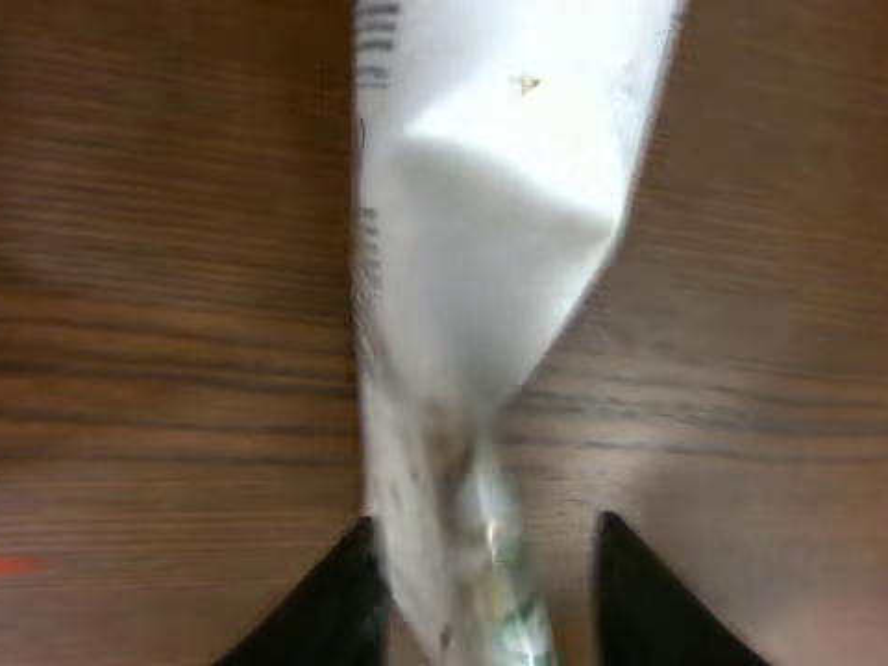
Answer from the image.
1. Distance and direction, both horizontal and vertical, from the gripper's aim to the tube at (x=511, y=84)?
right: 0.004 m, up: 0.066 m
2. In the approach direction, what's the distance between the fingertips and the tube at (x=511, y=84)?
~0.041 m
